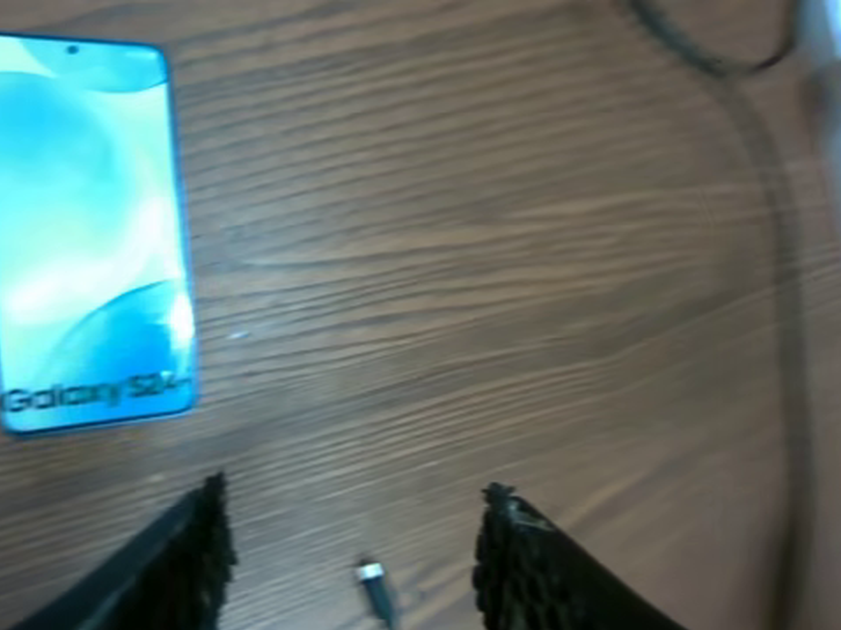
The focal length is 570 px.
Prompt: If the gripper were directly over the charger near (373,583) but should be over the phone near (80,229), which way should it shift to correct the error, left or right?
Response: Left

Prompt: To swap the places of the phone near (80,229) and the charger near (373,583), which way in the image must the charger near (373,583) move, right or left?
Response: Left

